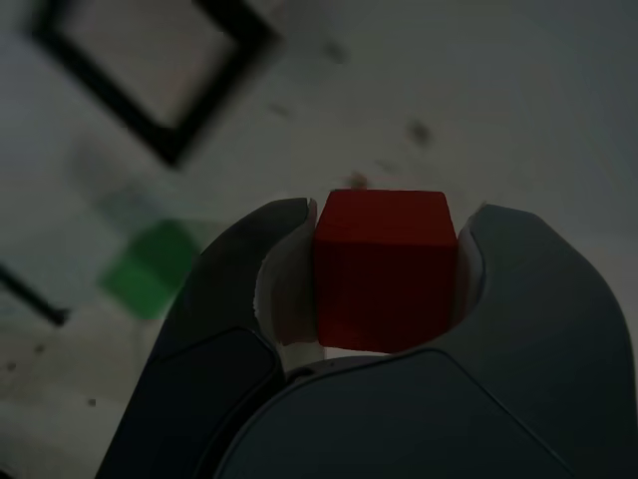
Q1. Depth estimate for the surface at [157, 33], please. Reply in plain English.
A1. Approximately 7.6 in.

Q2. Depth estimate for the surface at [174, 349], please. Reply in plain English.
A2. Approximately 2.8 in.

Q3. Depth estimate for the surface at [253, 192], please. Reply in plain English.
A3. Approximately 8.6 in.

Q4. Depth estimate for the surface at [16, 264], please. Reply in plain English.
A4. Approximately 11.4 in.

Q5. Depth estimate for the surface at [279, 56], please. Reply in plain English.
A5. Approximately 7.3 in.

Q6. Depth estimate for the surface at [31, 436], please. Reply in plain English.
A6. Approximately 15.7 in.

